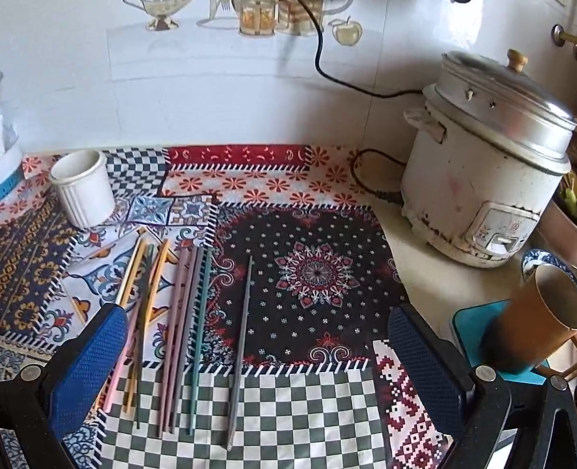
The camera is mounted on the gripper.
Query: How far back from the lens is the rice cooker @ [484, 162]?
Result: The camera is 0.308 m from the rice cooker @ [484, 162].
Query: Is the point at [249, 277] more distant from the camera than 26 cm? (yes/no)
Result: Yes.
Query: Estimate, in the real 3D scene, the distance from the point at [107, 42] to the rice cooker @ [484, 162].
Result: Best guess: 0.576 m.
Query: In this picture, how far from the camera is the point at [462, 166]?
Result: It's 0.336 m away.
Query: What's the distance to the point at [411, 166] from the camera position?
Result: Roughly 0.452 m from the viewpoint.
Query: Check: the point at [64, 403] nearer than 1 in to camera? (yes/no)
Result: No.
